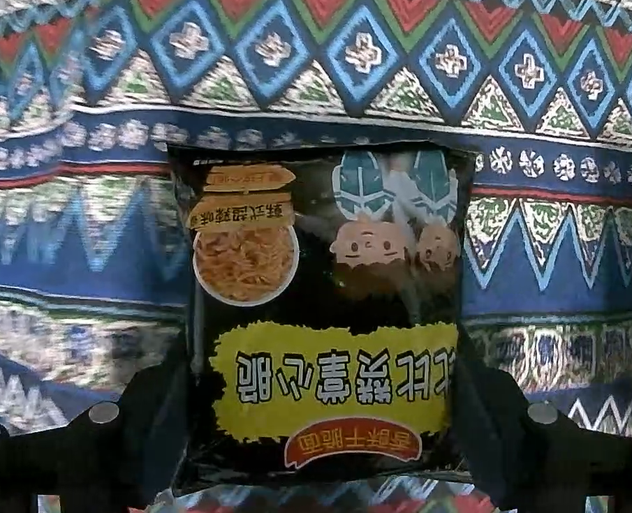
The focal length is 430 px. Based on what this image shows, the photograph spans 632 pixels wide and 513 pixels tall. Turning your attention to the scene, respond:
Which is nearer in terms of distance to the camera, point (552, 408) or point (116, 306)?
point (552, 408)

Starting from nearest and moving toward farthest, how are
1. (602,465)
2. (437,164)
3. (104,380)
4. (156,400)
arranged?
(602,465)
(156,400)
(437,164)
(104,380)

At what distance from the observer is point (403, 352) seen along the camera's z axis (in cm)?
9.9

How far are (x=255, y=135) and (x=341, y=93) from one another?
3.7 centimetres

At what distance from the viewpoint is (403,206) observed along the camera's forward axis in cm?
10.7

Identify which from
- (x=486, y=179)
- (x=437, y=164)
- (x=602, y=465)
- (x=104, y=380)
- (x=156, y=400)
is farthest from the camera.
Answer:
(x=486, y=179)

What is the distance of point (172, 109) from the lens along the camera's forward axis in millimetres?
148

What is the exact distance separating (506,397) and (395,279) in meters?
0.039

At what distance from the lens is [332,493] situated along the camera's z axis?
5.71 inches

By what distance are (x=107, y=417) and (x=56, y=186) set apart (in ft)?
0.340

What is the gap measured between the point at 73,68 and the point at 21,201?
6.5 cm

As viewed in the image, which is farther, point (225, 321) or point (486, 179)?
point (486, 179)

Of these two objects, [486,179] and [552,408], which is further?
[486,179]

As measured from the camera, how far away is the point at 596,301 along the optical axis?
0.155 m

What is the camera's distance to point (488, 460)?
0.248 ft

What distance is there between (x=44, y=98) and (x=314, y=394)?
180 millimetres

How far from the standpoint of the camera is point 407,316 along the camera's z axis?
10.0 centimetres

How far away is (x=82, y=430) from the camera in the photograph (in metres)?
0.070

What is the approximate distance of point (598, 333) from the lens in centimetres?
15.4

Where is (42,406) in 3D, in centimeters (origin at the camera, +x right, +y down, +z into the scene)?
(-10.7, 6.2, 13.8)

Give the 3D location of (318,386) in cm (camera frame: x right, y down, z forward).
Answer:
(0.1, 3.0, 9.7)

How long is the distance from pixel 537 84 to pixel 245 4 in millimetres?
129

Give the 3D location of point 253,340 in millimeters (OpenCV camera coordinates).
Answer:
(-15, 20, 98)
